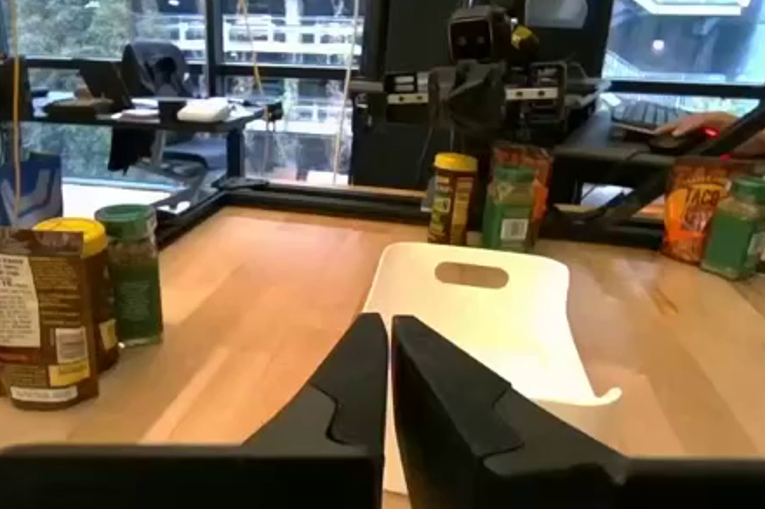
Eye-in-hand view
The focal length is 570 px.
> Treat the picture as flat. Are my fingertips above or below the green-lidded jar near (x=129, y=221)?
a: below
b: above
a
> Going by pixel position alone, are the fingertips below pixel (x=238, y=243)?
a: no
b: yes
b
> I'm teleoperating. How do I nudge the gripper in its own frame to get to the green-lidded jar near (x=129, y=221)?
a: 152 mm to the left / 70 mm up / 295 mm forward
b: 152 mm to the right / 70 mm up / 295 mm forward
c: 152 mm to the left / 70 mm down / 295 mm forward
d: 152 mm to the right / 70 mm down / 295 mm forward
c
